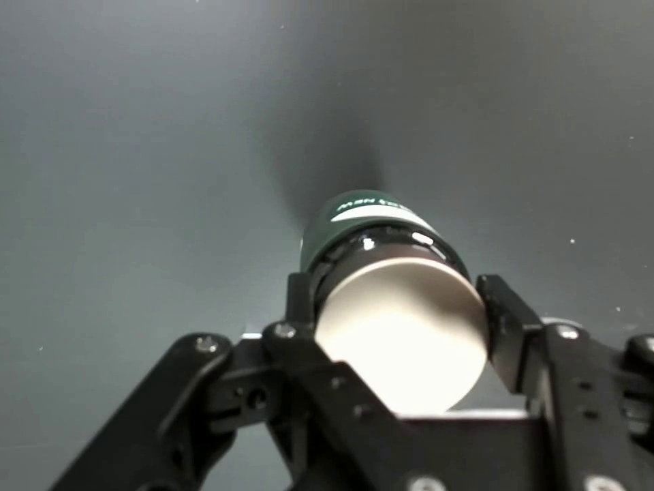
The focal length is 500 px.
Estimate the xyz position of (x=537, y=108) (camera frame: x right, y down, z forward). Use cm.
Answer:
(13.4, -8.7, 32.5)

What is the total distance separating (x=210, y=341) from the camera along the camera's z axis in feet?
0.377

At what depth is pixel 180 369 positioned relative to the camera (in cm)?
10.5

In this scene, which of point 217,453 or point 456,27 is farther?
point 456,27

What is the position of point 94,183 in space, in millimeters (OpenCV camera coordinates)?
(-146, -39, 308)

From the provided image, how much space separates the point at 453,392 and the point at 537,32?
25.8cm

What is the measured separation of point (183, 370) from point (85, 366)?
0.871ft

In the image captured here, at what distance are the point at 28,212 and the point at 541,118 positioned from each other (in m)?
0.331

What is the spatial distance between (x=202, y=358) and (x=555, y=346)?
0.264 feet

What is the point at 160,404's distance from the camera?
9.4cm

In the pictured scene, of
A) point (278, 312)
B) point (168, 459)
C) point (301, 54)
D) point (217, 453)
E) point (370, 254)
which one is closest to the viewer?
point (168, 459)

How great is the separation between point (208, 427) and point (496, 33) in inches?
11.63

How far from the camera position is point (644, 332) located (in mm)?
360

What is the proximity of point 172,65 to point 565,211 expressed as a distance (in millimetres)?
269

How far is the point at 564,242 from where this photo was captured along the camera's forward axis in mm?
343

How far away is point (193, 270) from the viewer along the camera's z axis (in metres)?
0.324

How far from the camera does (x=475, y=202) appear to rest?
33.2 centimetres

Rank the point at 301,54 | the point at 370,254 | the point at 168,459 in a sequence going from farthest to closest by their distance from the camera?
the point at 301,54
the point at 370,254
the point at 168,459

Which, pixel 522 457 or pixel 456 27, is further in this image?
pixel 456 27

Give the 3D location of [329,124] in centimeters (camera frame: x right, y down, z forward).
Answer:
(0.1, -7.6, 31.5)

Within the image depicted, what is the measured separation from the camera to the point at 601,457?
0.251 ft

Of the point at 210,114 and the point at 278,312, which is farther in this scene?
the point at 278,312

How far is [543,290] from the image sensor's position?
13.69 inches
